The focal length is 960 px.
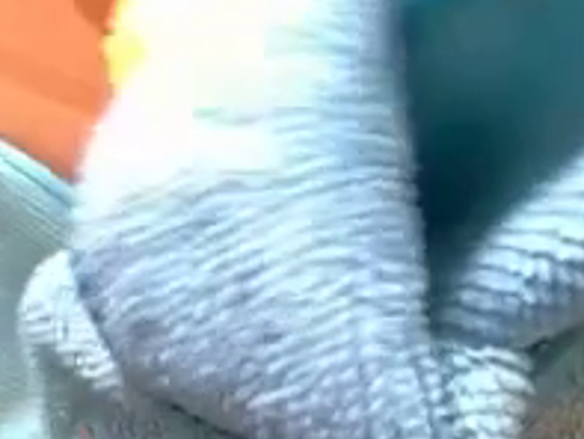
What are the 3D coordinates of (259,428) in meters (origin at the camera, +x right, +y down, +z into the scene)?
(-0.003, 0.020, 0.090)

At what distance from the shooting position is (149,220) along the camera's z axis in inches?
3.85

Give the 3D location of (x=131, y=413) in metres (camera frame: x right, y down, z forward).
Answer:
(-0.017, 0.021, 0.104)

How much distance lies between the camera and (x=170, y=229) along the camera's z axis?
0.097m

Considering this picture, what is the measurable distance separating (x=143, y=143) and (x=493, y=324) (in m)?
0.040

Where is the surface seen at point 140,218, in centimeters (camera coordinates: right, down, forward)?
(-1.5, 0.0, 9.8)

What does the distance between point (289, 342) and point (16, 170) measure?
0.633 feet

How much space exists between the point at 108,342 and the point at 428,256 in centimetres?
3.4

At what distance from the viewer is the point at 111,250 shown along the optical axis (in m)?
0.099

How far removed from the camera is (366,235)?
0.090 m

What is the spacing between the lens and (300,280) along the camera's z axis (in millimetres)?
90

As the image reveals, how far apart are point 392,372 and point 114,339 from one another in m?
0.031

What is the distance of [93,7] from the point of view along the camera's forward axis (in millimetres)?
275

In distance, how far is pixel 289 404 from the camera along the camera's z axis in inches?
3.45

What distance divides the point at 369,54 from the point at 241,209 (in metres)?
0.019

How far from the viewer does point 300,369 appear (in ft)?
0.287

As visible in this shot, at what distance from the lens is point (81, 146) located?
27.8 centimetres
